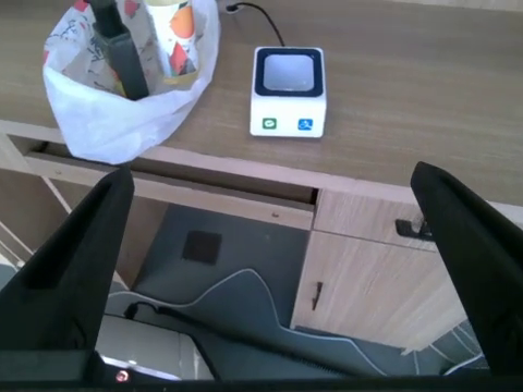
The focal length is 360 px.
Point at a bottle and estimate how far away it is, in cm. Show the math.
Location: (174, 50)
Opposite edges: (158, 43), (195, 36)
Size in the image = √((195 − 158)² + (43 − 36)²) = 38 px
Physical size ≈ 5.2 cm
Depth = focal length × physical size / size in the image = 360 × 5.2 / 38 = 49.3 cm
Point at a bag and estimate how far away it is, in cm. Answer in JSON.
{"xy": [114, 125], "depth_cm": 43.1}
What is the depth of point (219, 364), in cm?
97.2
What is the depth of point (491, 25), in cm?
66.4
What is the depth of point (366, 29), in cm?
66.4
